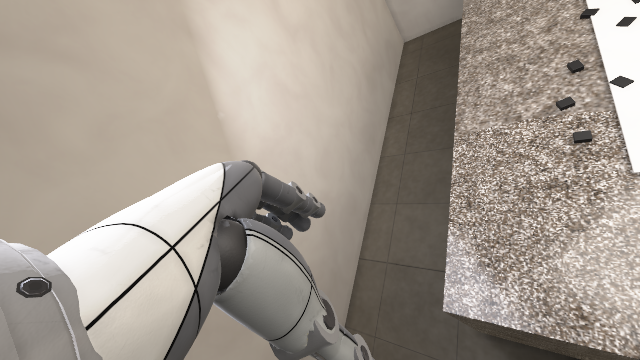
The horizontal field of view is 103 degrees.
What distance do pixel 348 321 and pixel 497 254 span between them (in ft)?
4.26

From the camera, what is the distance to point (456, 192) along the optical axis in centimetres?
116.1

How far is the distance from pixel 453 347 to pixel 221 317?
1.29 metres

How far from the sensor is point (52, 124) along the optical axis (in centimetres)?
80.7

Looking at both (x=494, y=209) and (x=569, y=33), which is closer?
(x=494, y=209)

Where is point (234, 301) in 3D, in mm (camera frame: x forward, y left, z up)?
(80, 27, -38)

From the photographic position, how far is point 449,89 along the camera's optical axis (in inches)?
95.32

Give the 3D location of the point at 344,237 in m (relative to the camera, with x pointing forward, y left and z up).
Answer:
(1.968, -0.189, -0.444)

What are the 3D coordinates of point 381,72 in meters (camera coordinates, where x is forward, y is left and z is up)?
(2.676, -0.645, 1.127)

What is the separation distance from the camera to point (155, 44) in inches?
41.31

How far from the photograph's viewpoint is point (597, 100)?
1009 millimetres

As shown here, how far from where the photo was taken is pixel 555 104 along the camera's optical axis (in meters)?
1.09

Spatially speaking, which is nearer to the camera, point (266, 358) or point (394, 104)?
point (266, 358)

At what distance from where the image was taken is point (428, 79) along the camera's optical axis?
265.5cm

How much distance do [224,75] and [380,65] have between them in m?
1.90

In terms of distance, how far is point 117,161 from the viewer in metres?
0.93

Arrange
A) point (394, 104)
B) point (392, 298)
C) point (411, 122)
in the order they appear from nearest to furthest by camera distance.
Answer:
point (392, 298), point (411, 122), point (394, 104)

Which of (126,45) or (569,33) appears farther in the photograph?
(569,33)

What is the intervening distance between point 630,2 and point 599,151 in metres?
0.77

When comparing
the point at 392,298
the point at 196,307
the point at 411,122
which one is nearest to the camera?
the point at 196,307

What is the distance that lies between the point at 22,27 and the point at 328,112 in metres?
1.50

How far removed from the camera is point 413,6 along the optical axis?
9.340ft

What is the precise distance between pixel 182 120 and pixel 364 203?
156.4 cm
